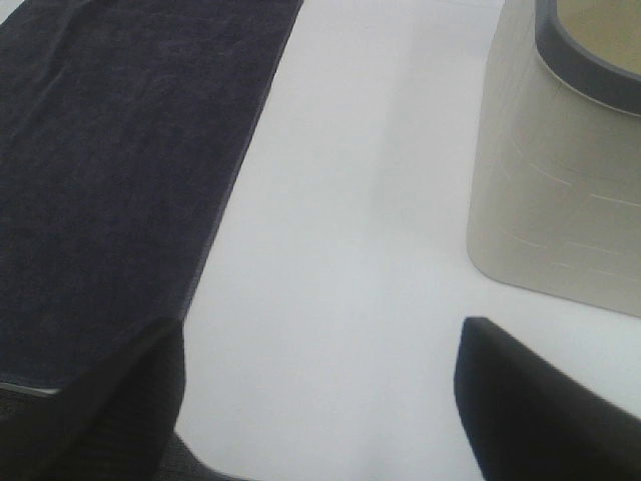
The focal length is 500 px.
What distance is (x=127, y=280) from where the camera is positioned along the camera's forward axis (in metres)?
0.383

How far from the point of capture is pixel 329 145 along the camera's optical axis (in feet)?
1.547

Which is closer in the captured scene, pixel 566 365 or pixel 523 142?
pixel 523 142

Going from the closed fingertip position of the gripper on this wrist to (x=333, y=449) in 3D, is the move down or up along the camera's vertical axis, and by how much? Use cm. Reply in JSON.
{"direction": "down", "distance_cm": 11.2}

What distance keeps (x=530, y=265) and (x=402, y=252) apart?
0.314ft

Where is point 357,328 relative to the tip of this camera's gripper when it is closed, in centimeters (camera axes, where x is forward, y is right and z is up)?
(24.7, 2.6, -4.5)

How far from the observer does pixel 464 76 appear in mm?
536

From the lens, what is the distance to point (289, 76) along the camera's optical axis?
527 mm

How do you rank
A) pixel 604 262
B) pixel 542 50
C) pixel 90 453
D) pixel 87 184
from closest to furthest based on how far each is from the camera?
pixel 90 453, pixel 542 50, pixel 604 262, pixel 87 184

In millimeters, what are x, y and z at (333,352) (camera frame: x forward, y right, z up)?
(356, 9, -91)

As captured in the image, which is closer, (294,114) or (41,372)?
(41,372)

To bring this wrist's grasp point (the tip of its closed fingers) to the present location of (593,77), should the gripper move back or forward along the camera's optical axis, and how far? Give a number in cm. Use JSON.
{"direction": "forward", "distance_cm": 11.3}

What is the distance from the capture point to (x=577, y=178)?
0.917 feet

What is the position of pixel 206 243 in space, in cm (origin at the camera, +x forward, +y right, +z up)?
(40.5, -9.2, -1.6)

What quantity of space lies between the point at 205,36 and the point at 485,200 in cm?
37.1

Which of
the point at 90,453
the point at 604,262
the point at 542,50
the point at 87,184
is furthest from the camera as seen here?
the point at 87,184

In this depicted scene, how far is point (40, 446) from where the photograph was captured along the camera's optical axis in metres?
0.067

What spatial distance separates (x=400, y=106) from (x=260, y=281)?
238 mm

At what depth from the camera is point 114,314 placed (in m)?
0.367

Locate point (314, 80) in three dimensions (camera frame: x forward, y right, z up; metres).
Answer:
(0.524, -0.006, 0.149)

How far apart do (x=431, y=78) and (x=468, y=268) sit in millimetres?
231

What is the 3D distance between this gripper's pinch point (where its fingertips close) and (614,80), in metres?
0.196

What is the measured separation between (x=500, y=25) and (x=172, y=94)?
0.335m

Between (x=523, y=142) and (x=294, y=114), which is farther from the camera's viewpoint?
(x=294, y=114)

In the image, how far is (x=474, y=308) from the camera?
0.380m

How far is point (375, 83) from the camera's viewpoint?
526mm

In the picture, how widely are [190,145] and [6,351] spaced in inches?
8.66
